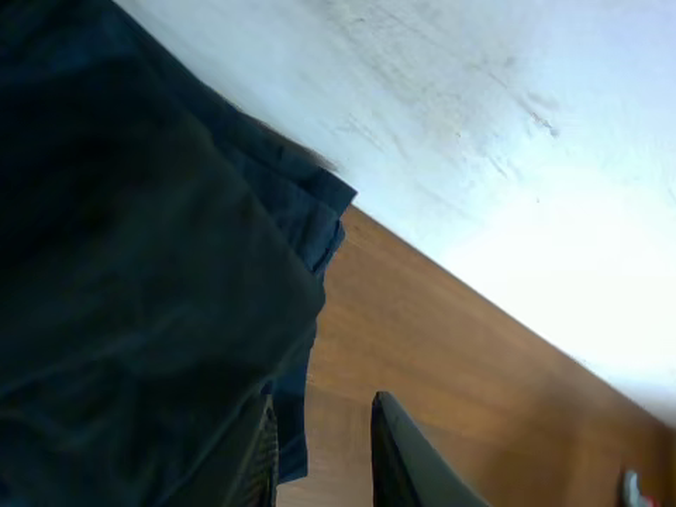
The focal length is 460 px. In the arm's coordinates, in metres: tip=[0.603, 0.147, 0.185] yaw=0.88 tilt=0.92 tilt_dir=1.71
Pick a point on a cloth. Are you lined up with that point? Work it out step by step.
Cloth: at (96, 279)
Spot straight below the gripper: (120, 371)
Offset right in the picture: about -0.015 m
Offset up in the picture: about 0.037 m
Picture right, in the arm's axes = (cos(yaw), sin(yaw)) = (cos(0.88), sin(0.88)) = (0.637, 0.771)
Picture up, in the arm's axes = (-sin(yaw), cos(yaw)) = (-0.771, 0.637)
Move = offset right * picture right + offset up * picture up = -0.015 * (0.637, 0.771) + 0.037 * (-0.771, 0.637) = (-0.038, 0.012) m
New position = tip + move = (0.603, 0.147) + (-0.038, 0.012) = (0.565, 0.159) m
Length of the move = sqrt((-0.038)^2 + 0.012^2) = 0.040 m
Lined up (within 0.02 m)? 0.040 >= 0.02, so no
